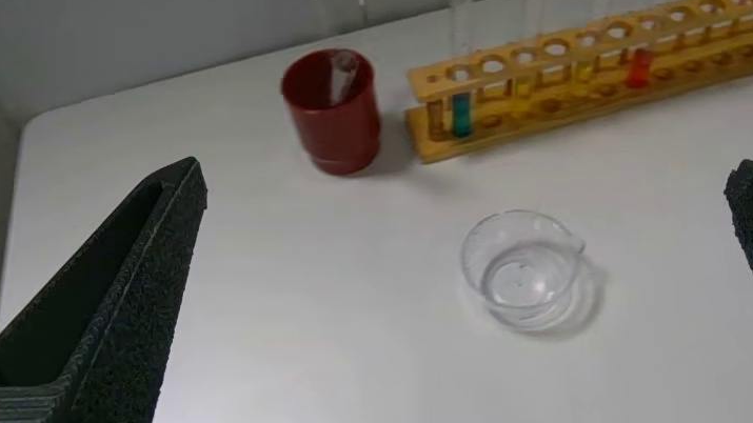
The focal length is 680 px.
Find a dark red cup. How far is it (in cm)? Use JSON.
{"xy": [336, 126], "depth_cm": 57.6}
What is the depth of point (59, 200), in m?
0.646
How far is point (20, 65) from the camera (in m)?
0.701
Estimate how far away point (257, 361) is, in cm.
52.4
